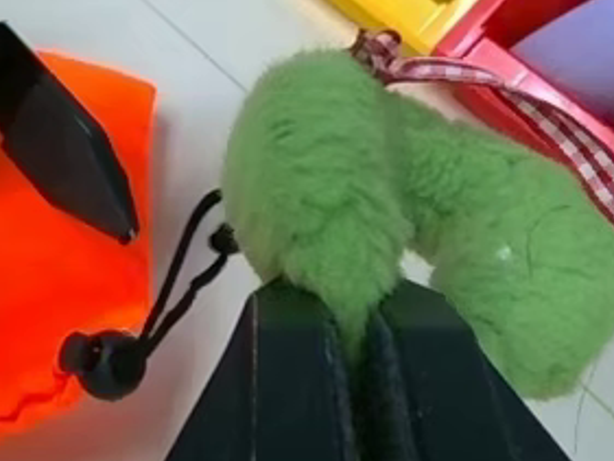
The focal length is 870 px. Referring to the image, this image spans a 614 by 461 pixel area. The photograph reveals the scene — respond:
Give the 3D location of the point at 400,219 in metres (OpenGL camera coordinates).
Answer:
(0.011, 0.001, -0.101)

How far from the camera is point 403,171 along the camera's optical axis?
0.117m

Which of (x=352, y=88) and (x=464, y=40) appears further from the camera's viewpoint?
(x=464, y=40)

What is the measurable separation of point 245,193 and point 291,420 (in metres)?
0.040

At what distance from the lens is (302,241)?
0.094 meters

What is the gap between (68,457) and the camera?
240 millimetres

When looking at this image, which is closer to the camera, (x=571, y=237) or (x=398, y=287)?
(x=398, y=287)

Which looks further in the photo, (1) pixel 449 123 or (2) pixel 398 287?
(1) pixel 449 123

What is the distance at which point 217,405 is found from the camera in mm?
73

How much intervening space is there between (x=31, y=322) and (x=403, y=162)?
16.3cm

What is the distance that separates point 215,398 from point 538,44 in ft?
1.299

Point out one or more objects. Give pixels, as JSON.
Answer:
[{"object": "fuzzy green tag", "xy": [405, 221]}]

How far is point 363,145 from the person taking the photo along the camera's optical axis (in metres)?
0.104

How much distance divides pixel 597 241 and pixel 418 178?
25mm

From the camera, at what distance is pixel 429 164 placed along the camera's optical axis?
122 mm

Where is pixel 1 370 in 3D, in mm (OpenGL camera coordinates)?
(-85, -39, -233)

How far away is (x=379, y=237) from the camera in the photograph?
0.095 metres

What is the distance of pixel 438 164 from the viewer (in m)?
0.122
